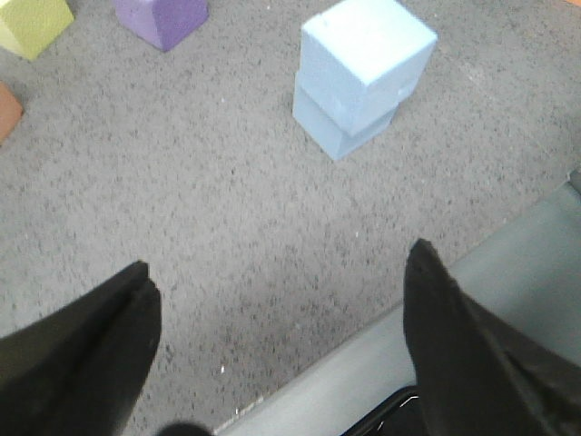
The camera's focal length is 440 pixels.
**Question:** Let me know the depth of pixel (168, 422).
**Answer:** 28.6 centimetres

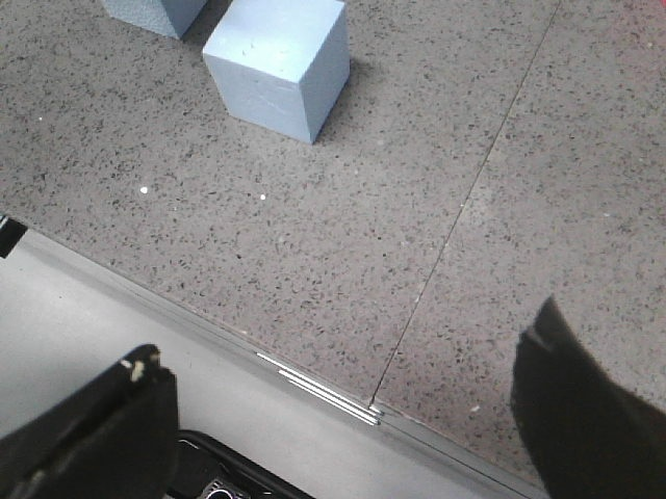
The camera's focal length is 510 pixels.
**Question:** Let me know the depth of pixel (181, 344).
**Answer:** 117.7 centimetres

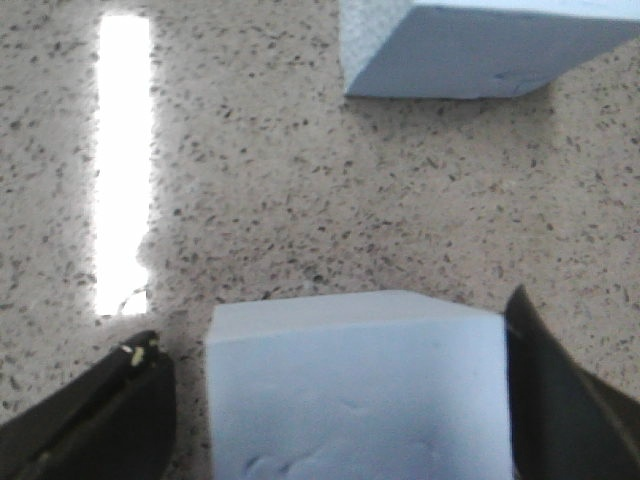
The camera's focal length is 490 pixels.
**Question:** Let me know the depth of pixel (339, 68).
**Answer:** 15.6 centimetres

